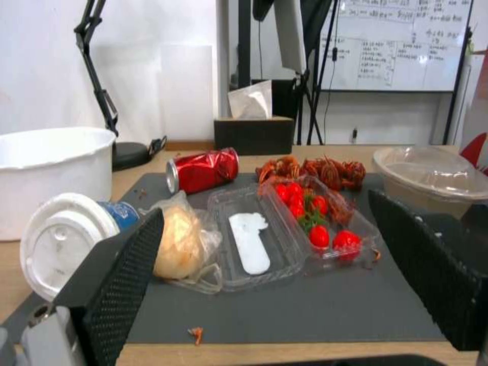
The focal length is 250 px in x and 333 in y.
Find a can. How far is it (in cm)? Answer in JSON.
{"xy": [201, 172], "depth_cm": 48.7}
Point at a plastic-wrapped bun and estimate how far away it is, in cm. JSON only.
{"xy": [180, 253], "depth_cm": 27.7}
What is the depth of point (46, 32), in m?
0.723
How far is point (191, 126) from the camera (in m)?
0.765
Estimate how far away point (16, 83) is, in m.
0.756
